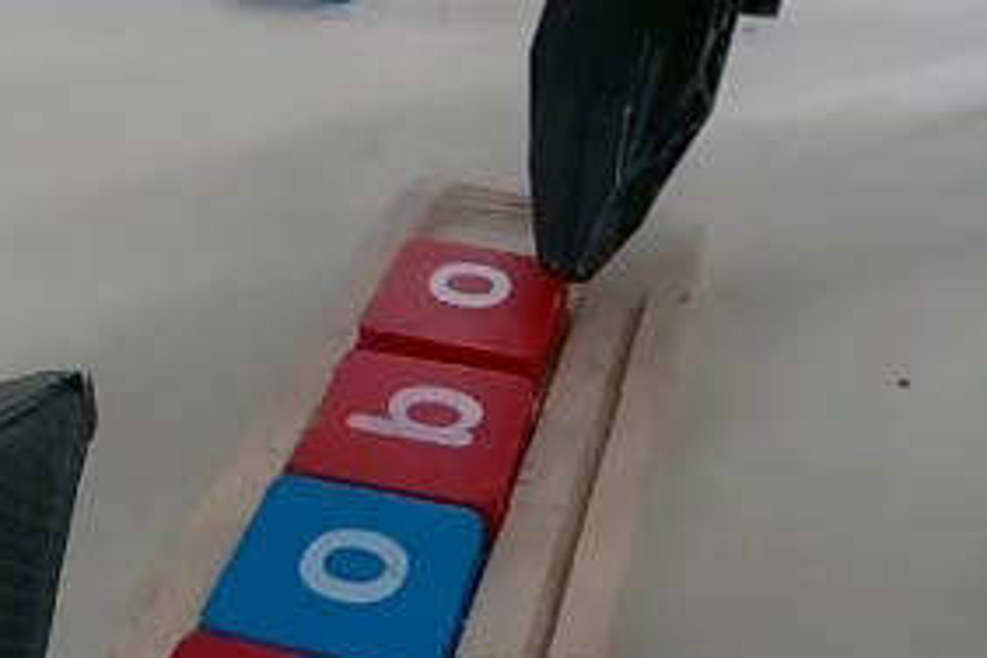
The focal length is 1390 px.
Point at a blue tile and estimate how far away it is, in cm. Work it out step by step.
Position in the image: (341, 572)
Endpoints: (243, 542), (468, 608)
Apparent span = sqrt((468 - 243)^2 + (608 - 542)^2) = 234 px
Physical span ≈ 3.1 cm
Depth = focal length * physical span / apparent span = 1390 * 3.1 / 234 = 18.4 cm
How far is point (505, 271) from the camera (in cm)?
23.7
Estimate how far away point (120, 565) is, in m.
0.203
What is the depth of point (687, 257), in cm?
26.5
